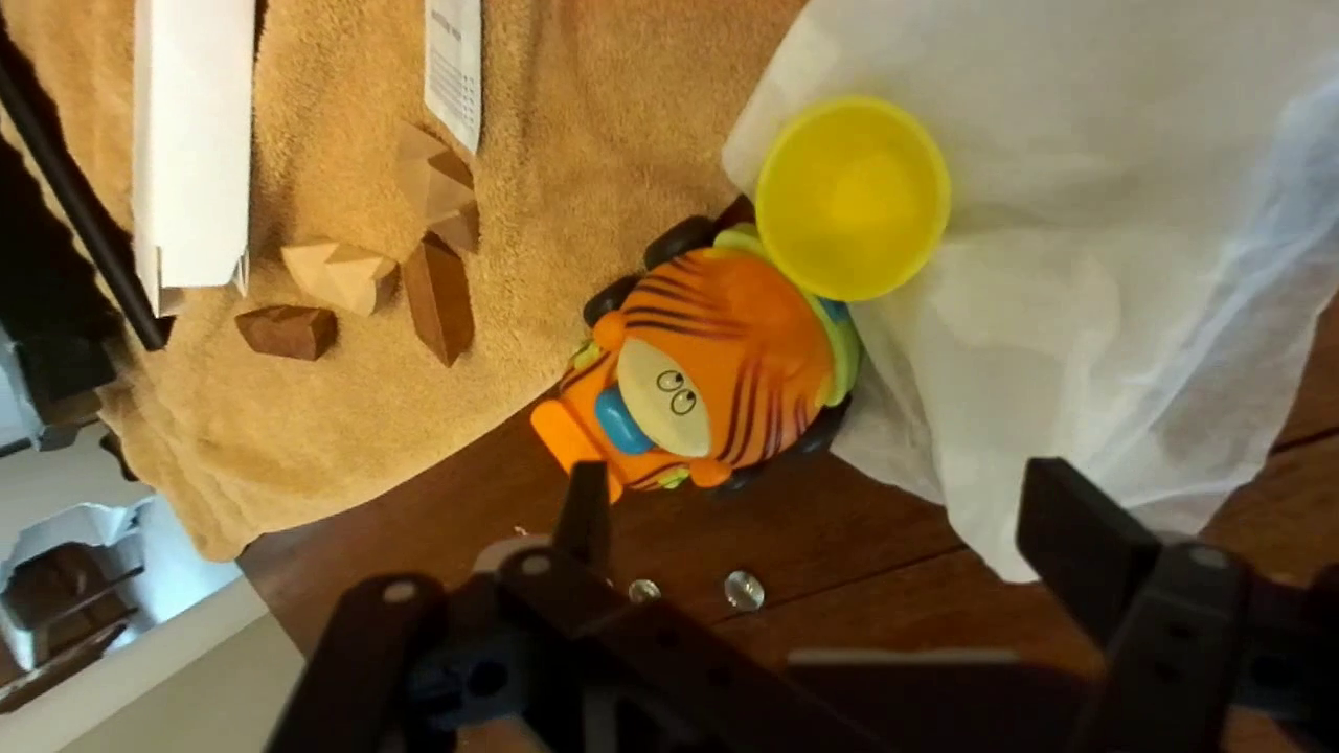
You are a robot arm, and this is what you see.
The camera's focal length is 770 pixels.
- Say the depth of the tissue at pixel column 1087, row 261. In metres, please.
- Estimated at 0.224m.
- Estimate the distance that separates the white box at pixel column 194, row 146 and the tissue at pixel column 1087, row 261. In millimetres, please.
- ~390mm
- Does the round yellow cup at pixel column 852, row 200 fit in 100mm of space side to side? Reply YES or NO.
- YES
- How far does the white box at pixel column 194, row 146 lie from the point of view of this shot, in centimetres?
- I'd estimate 37.1cm.
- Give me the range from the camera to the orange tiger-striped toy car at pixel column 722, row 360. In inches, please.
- 9.9in from the camera.
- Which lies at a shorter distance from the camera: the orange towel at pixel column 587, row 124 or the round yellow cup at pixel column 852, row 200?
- The round yellow cup sits closer.
